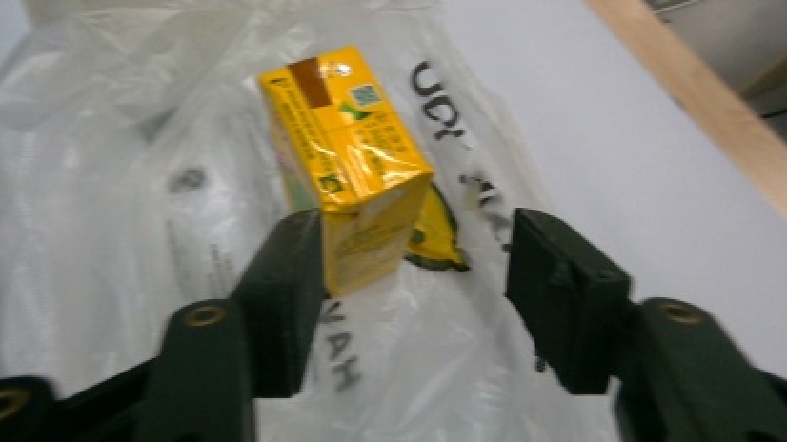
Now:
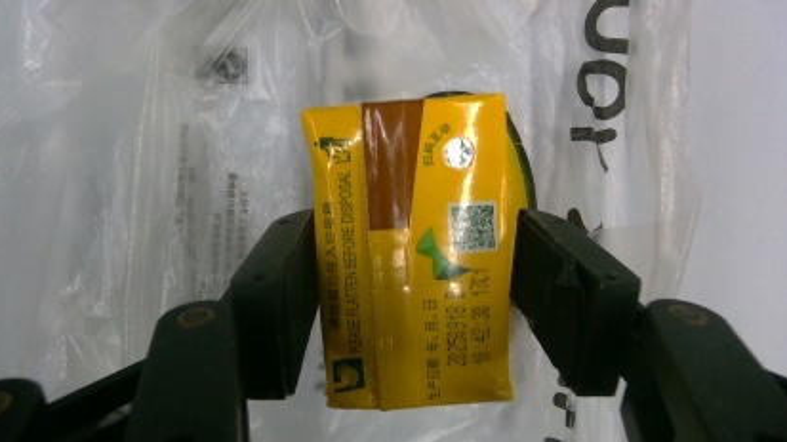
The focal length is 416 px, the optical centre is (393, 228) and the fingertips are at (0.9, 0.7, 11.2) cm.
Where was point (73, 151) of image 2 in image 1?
[90, 251]
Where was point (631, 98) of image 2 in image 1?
[462, 107]
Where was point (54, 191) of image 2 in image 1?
[81, 279]
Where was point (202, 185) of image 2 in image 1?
[192, 256]
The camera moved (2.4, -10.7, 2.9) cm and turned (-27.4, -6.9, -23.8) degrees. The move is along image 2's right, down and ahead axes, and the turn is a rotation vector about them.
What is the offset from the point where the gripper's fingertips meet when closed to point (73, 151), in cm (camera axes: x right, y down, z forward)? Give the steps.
Same point in image 1: (90, 251)
Lens distortion: small
Corrected for the turn = (90, 251) rotated by (27.4, 6.9, 23.8) degrees = (179, -79)
Parallax in y = -79 - 151 = -230 px
Pixels from centre = -79 - 228 = -307 px
Depth = (focal length * move down - pixels from centre * move ahead) / parallax = (416 * (-10.7) - (-307) * 2.9) / (-230) = (-4451.2 - (-890.3)) / (-230) = -3560.9 / (-230) = 15.5 cm
Right of the camera ~ -12.1 cm
Down from the camera ~ -2.9 cm
Offset = (right, down, depth) - fingertips = (-12.1, -2.9, 15.5) - (0.9, 0.7, 11.2) = (-13.0, -3.6, 4.3) cm
Between the fingers? no
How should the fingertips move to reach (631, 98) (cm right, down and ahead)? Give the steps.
Same point in image 1: (462, 107)
Lens distortion: small
Corrected for the turn = (462, 107) rotated by (27.4, 6.9, 23.8) degrees = (653, -101)
Parallax in y = -101 - 98 = -199 px
Pixels from centre = -101 - 228 = -329 px
Depth = (focal length * move down - pixels from centre * move ahead) / parallax = (416 * (-10.7) - (-329) * 2.9) / (-199) = (-4451.2 - (-954.1)) / (-199) = -3497.1 / (-199) = 17.6 cm
Right of the camera ~ 10.2 cm
Down from the camera ~ -5.6 cm
Offset = (right, down, depth) - fingertips = (10.2, -5.6, 17.6) - (0.9, 0.7, 11.2) = (9.3, -6.3, 6.4) cm
Between the fingers? no
